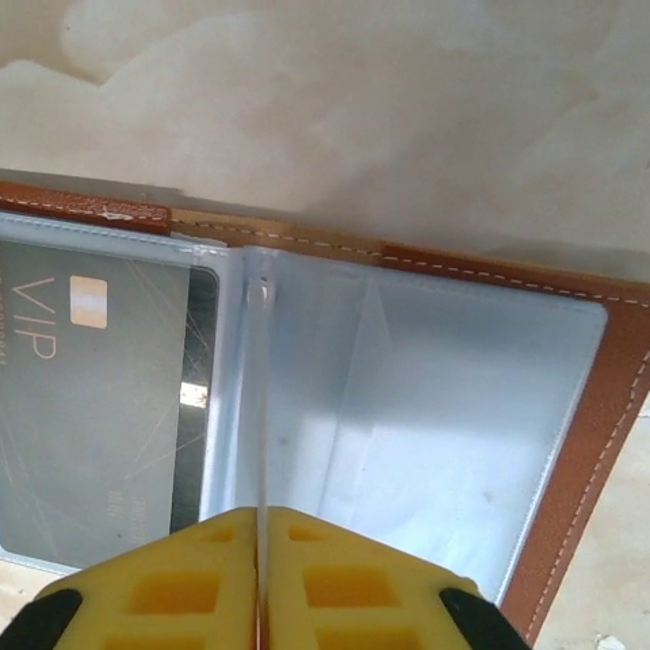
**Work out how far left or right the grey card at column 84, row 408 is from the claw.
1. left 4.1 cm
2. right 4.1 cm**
1

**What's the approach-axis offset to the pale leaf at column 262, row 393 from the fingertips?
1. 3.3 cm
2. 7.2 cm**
1

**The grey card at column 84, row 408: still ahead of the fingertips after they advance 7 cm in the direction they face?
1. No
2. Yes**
1

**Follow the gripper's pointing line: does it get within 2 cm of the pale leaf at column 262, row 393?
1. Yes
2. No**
1

